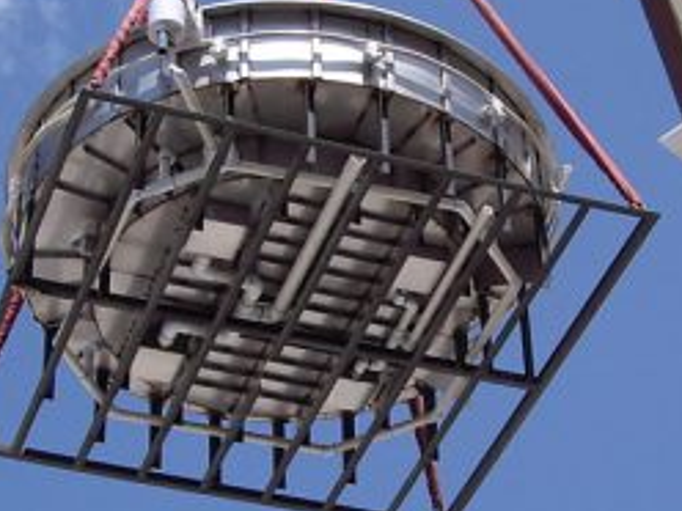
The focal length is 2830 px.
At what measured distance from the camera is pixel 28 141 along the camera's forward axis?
2784 cm

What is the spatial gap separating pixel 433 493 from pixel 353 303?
355 cm

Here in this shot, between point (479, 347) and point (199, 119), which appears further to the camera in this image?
point (479, 347)

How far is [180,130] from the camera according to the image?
87.7 ft

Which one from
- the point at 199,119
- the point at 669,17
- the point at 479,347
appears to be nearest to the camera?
the point at 199,119

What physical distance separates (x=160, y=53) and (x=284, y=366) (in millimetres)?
4554

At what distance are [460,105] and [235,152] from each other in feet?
7.76

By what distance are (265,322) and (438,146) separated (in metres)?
2.62

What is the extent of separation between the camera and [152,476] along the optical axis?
29.6 meters

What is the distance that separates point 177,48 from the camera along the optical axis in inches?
1026

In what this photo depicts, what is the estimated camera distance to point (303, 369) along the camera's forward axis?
96.9 ft

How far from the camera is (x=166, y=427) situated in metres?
29.2

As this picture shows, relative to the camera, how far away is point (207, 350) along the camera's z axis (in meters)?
27.5

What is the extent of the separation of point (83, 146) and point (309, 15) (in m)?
2.47

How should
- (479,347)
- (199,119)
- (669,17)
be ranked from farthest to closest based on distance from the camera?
(669,17)
(479,347)
(199,119)

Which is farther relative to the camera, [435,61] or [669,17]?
[669,17]

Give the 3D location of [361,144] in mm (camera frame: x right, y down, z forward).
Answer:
(197, -1066, 27151)

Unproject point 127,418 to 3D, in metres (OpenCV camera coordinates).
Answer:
(-2.22, 1.70, 29.49)

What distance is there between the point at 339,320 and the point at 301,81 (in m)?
3.28

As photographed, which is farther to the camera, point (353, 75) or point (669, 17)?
point (669, 17)

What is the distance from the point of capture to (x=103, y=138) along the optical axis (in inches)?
1050

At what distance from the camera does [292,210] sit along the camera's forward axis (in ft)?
88.7

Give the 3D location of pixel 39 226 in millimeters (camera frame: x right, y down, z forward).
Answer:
(-2893, -277, 27257)
